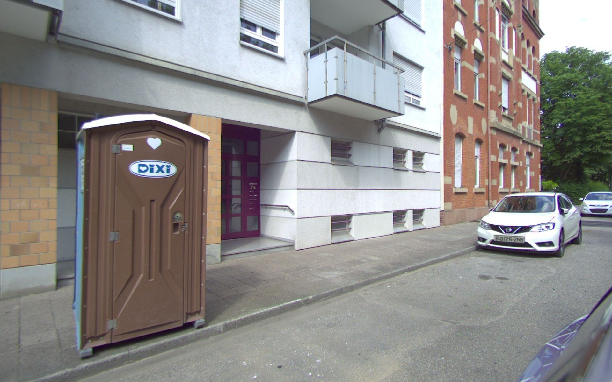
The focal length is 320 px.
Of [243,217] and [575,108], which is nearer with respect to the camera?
[243,217]

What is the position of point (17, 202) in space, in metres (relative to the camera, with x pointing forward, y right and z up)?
(4.34, -3.90, -0.20)

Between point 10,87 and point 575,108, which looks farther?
point 575,108

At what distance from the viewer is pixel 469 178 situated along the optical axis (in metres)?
14.5

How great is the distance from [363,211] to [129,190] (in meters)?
7.24

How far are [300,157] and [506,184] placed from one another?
15355mm

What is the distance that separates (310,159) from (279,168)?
867mm

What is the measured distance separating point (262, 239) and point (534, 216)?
6707mm

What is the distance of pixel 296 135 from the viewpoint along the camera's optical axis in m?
7.70

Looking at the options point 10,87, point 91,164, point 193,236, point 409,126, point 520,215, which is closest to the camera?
point 91,164

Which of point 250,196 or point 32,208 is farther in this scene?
point 250,196

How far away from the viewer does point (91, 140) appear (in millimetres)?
2844

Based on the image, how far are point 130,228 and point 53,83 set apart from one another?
10.3 feet

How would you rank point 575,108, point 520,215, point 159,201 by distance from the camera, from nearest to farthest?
point 159,201
point 520,215
point 575,108

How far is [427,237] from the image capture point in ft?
31.7

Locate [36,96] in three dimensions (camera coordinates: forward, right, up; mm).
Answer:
(4463, -3748, 1229)

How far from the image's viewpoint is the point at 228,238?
814 centimetres

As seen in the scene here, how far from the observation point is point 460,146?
14.4m

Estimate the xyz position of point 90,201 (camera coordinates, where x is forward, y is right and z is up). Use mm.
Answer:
(2858, -1910, -118)

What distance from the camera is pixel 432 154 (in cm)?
1224

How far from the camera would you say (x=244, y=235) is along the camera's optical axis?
8.46m

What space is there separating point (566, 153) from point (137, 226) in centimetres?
4693

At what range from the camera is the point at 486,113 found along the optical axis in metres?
15.9
